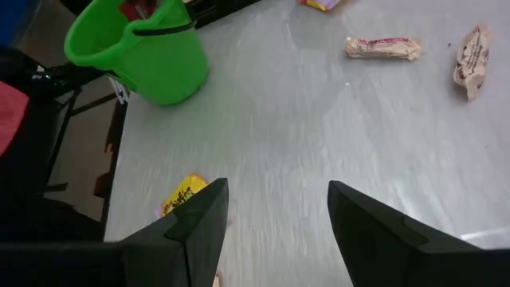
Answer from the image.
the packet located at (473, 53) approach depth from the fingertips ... 17.0 cm
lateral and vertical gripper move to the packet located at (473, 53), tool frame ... right by 20.1 cm; up by 5.2 cm
